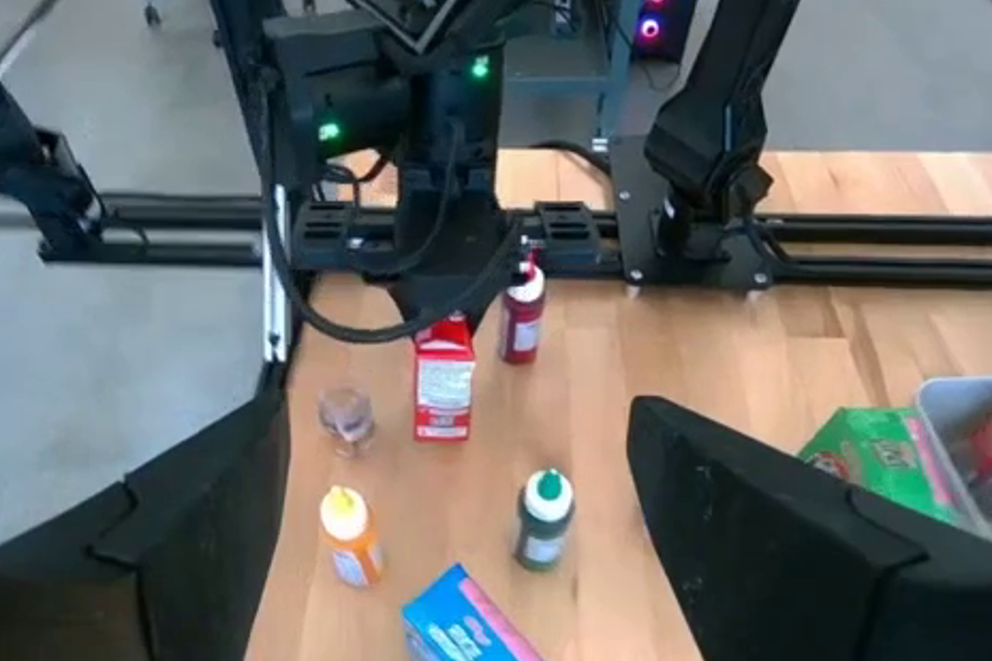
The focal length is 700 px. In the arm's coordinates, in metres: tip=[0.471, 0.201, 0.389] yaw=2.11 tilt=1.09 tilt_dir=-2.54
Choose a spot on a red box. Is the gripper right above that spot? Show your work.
Red box: pixel (445, 388)
Spot straight below the gripper: below the image
Offset right in the image ≈ -0.013 m
Offset up in the image ≈ 0.213 m
Image right, in the arm's axes = (cos(yaw), sin(yaw)) = (cos(2.11), sin(2.11)) = (-0.513, 0.858)
Image up, in the arm's axes = (-sin(yaw), cos(yaw)) = (-0.858, -0.513)
Move = offset right * image right + offset up * image up = -0.013 * (-0.513, 0.858) + 0.213 * (-0.858, -0.513) = (-0.176, -0.120) m
New position = tip + move = (0.471, 0.201) + (-0.176, -0.120) = (0.295, 0.081) m
Length of the move = sqrt((-0.176)^2 + (-0.120)^2) = 0.213 m
Lined up (within 0.02 m)? 0.213 >= 0.02, so no
